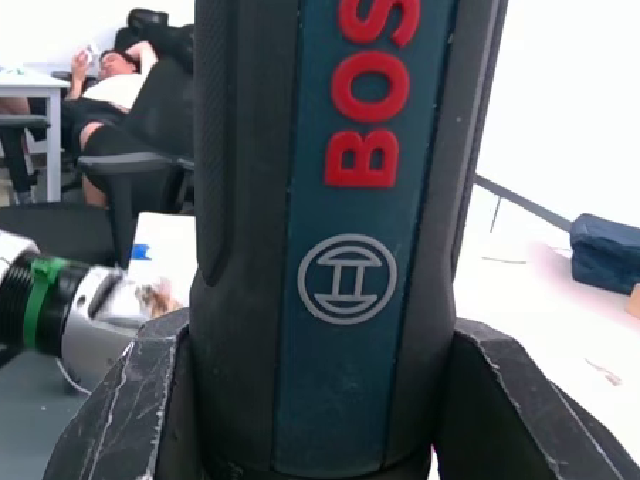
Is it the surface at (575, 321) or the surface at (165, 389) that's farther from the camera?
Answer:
the surface at (575, 321)
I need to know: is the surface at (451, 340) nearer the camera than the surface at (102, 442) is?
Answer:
no
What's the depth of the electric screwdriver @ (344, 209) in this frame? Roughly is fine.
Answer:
around 6 cm
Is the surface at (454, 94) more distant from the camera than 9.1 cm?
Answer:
no
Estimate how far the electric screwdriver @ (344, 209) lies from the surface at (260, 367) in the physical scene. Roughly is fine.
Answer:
around 2 cm
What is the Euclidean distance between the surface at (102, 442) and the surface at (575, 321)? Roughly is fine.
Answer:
around 59 cm
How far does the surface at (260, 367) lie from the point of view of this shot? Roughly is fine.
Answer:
around 7 cm
